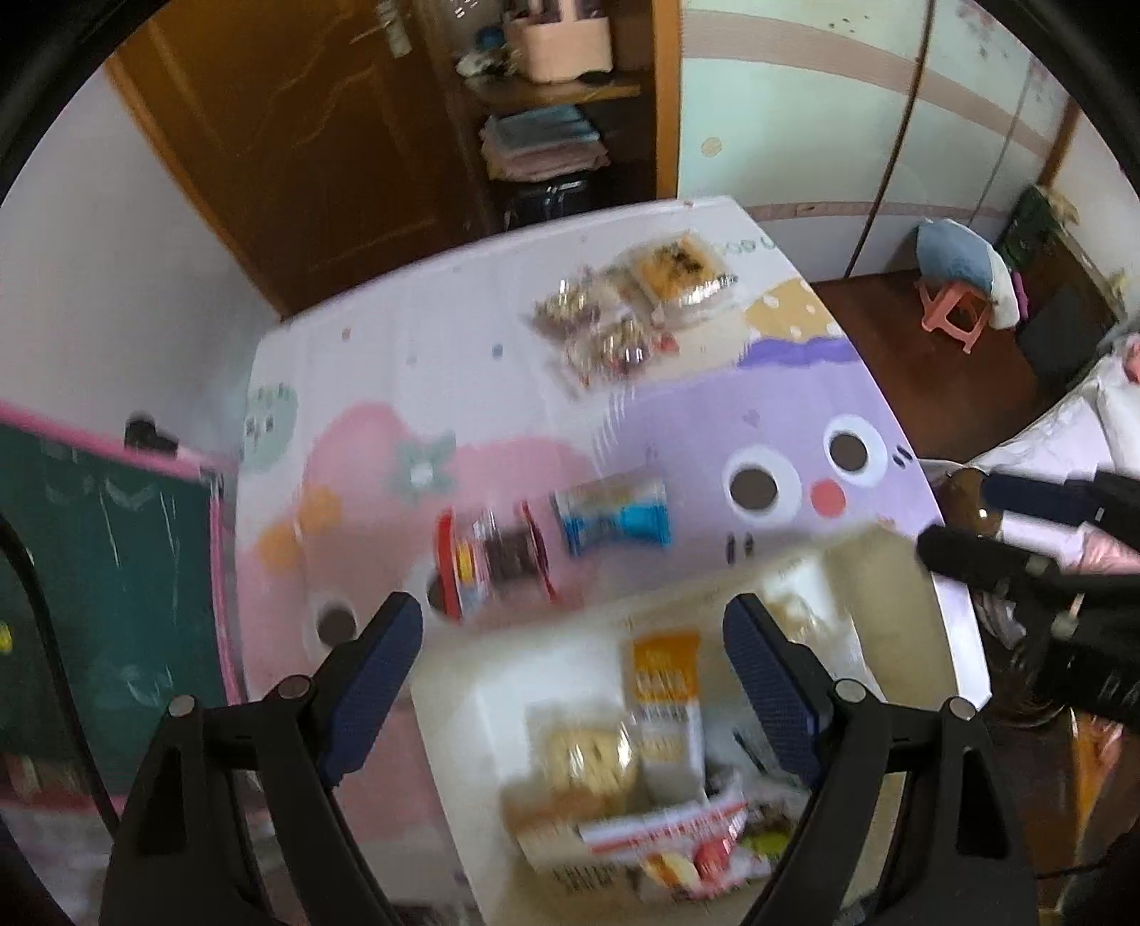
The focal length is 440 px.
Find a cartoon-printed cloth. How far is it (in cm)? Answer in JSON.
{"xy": [410, 399], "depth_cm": 38.8}
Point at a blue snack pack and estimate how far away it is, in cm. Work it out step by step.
Pixel: (623, 506)
Endpoints: (560, 519), (666, 507)
Apparent size = sqrt((666 - 560)^2 + (519 - 507)^2) = 107 px
Actual size ≈ 7.7 cm
Depth = focal length * actual size / apparent size = 440 * 7.7 / 107 = 31.7 cm
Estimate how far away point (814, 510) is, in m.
0.306
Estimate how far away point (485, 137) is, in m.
0.938
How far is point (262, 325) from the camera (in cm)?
121.8
